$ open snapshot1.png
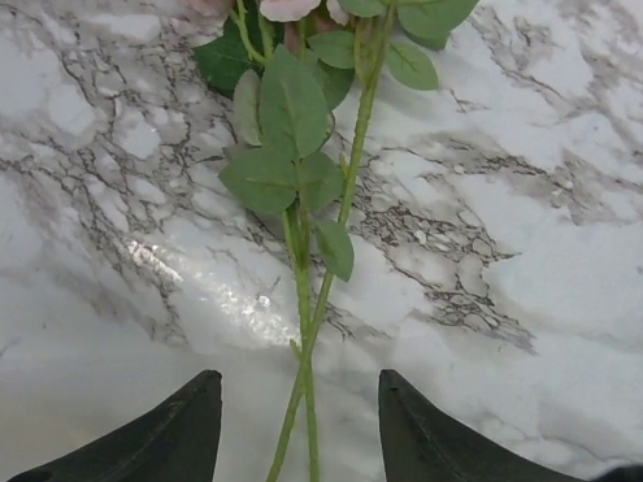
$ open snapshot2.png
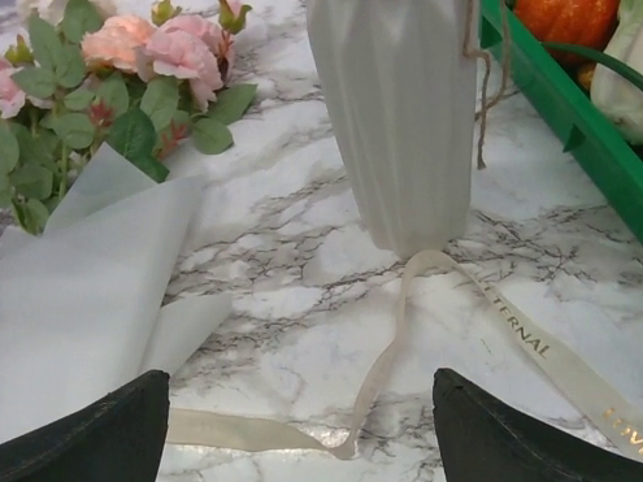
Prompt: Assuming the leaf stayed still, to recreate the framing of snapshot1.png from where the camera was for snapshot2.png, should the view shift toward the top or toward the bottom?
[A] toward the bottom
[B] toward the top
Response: [B] toward the top

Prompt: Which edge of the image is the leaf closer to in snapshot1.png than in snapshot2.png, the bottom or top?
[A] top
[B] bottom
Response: [B] bottom

